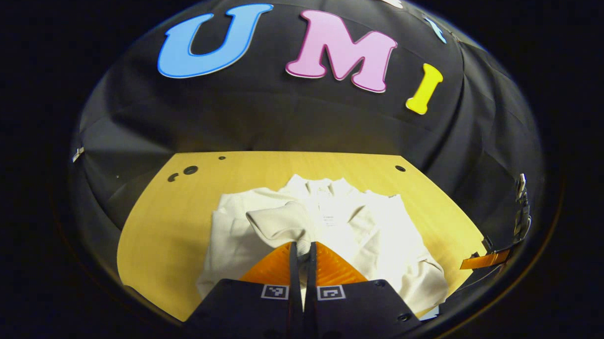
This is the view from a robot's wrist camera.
[INFO] pixel (342, 171) depth estimate (inches): 20.5
[INFO] pixel (347, 123) distance to camera (inches): 19.7
[INFO] range to pixel (312, 198) (inches): 14.8
[INFO] distance from camera to pixel (210, 200) (inches): 13.2
[INFO] pixel (365, 242) distance to camera (inches): 10.0
[INFO] closer to camera (pixel (281, 106) vs pixel (242, 85)): pixel (242, 85)
[INFO] straight-line distance pixel (347, 123) to pixel (342, 171) (inches): 7.4
